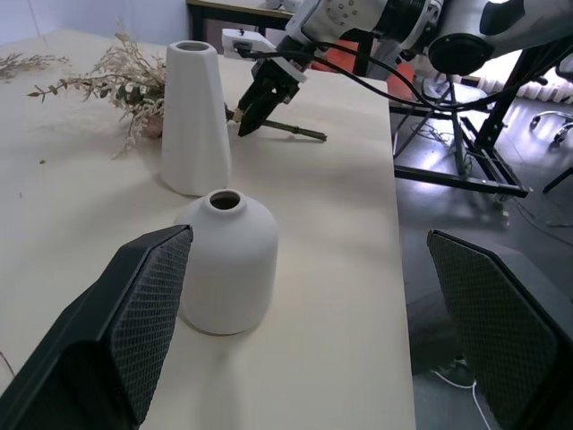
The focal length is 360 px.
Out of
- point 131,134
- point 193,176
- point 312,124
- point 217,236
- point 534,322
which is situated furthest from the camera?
point 312,124

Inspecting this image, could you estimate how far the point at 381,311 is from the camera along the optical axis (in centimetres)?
26.8

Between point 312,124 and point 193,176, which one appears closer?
point 193,176

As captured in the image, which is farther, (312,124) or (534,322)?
(312,124)

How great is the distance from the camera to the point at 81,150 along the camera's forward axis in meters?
0.40

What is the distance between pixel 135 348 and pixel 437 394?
0.97m

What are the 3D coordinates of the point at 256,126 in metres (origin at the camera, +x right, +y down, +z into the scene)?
(-0.038, -0.117, 0.459)

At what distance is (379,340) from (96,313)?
0.22 metres

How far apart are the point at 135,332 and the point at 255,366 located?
0.17m

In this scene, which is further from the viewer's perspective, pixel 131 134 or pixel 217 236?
pixel 131 134

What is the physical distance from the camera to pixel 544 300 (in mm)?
63

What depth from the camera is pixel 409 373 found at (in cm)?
23.1

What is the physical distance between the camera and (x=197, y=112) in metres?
0.30

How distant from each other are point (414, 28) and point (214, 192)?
306 millimetres

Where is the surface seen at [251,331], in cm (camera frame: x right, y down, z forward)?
(-2.3, 7.8, 23.6)

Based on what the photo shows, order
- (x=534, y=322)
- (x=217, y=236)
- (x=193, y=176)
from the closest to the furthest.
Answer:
(x=534, y=322) → (x=217, y=236) → (x=193, y=176)

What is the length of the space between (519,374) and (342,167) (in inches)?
15.02

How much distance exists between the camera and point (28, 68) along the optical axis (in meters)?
0.59

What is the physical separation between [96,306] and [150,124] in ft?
1.29

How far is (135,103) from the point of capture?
404 mm

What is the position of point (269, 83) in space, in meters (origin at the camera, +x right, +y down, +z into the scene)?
(-0.019, -0.160, 0.422)

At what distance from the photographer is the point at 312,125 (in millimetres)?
520

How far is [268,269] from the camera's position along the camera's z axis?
0.694 feet
